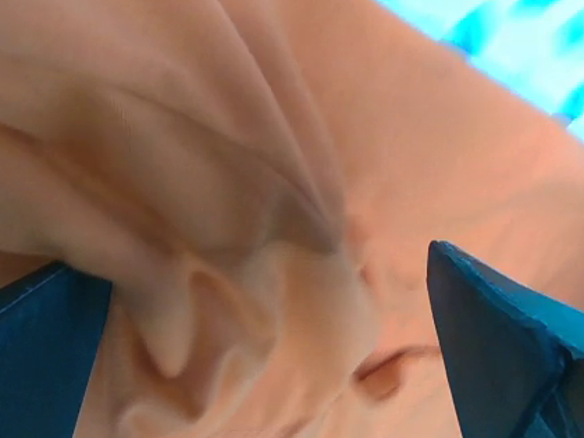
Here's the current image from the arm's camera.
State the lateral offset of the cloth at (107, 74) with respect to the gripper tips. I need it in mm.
left by 31
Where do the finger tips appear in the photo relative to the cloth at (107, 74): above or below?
below
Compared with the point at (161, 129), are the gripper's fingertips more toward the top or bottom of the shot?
bottom
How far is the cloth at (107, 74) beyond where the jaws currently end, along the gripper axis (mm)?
7
